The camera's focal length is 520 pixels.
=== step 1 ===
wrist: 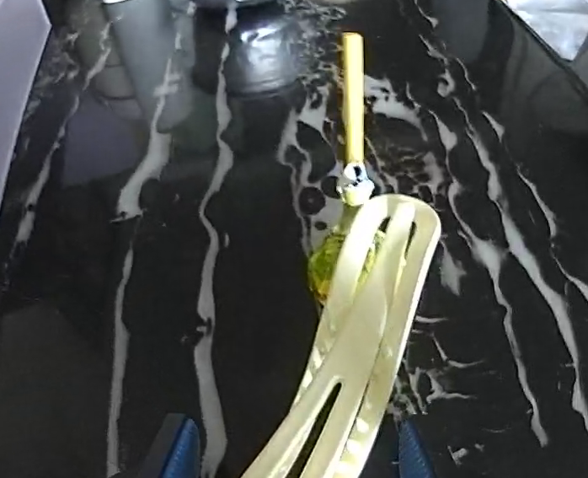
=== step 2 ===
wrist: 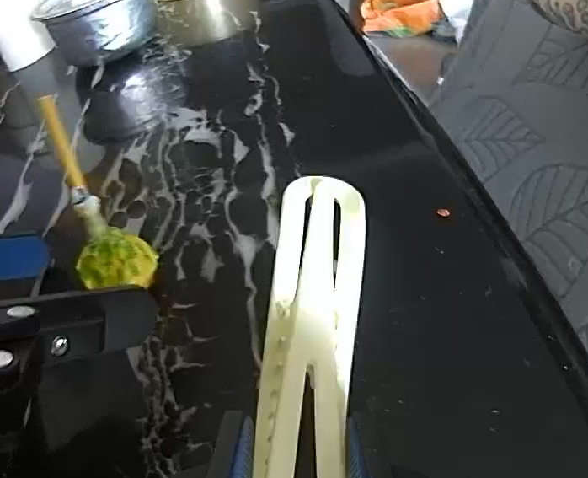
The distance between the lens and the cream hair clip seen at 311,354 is 118 millimeters.
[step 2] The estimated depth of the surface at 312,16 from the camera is 341 millimeters.
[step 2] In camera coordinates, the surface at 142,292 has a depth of 147 millimeters.
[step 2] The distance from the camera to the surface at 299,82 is 274 millimeters.
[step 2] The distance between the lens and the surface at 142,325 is 148 millimeters.
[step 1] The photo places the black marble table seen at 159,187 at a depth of 199 millimeters.
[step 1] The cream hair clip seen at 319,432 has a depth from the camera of 111 millimeters.
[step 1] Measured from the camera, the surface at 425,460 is 94 millimeters away.
